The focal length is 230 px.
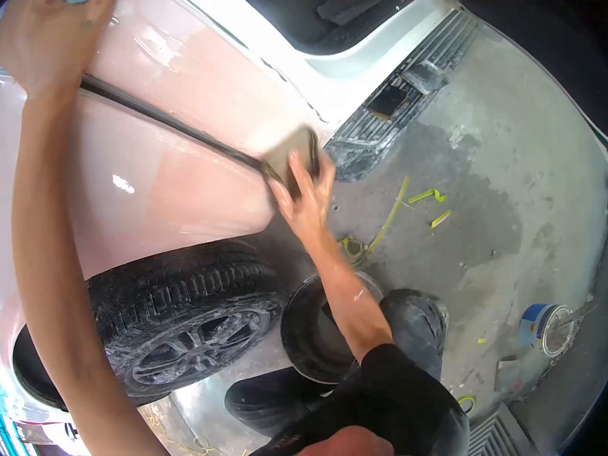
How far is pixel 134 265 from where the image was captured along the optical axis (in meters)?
0.39

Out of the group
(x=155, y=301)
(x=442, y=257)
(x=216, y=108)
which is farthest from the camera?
(x=442, y=257)

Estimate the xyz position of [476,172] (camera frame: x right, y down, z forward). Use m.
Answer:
(0.692, -0.218, 0.720)

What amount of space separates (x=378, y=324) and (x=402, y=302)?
2.90 inches

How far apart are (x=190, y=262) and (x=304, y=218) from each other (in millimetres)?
275

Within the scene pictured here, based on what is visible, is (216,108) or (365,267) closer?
(216,108)

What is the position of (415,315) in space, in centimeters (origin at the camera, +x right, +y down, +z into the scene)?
(21.7, 16.6, 38.9)

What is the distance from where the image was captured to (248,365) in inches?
36.17

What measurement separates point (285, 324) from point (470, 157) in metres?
0.92

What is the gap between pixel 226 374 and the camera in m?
0.97

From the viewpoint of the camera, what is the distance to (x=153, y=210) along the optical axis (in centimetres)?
22.4

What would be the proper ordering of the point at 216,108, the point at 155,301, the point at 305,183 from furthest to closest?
the point at 155,301, the point at 305,183, the point at 216,108

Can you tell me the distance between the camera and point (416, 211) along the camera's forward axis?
2.625 ft

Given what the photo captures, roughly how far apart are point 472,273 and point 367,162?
1.846 ft

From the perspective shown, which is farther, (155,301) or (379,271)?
(379,271)

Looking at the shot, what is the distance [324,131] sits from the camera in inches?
15.45

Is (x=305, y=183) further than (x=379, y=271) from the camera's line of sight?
No

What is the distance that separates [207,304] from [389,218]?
0.69 m

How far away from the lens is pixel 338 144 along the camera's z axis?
55.5 centimetres

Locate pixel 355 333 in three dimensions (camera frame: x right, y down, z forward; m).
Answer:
(0.093, 0.183, 0.373)

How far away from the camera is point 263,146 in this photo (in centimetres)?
29.1

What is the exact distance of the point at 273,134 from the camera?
0.29 m

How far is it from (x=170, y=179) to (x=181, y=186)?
0.060ft
